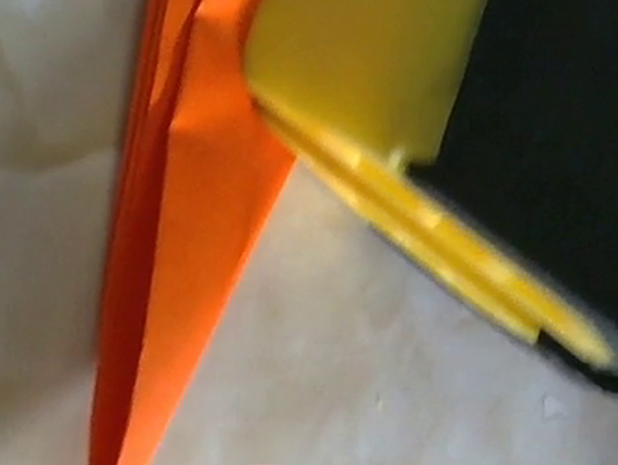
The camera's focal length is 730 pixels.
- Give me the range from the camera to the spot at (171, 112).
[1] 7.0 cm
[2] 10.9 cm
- [2] 10.9 cm
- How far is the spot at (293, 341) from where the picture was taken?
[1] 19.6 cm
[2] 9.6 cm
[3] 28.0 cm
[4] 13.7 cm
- [4] 13.7 cm
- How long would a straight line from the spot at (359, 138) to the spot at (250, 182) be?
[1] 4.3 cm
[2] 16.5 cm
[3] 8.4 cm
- [1] 4.3 cm
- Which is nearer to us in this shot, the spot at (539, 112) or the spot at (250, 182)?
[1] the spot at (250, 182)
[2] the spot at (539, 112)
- [2] the spot at (539, 112)
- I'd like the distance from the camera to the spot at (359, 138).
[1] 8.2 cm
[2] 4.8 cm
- [1] 8.2 cm
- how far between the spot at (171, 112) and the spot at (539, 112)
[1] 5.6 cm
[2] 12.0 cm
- [1] 5.6 cm
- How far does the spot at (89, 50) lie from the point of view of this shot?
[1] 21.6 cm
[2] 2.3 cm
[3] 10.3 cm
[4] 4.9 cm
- [3] 10.3 cm
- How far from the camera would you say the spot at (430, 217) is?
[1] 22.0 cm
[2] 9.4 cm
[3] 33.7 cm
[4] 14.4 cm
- [2] 9.4 cm
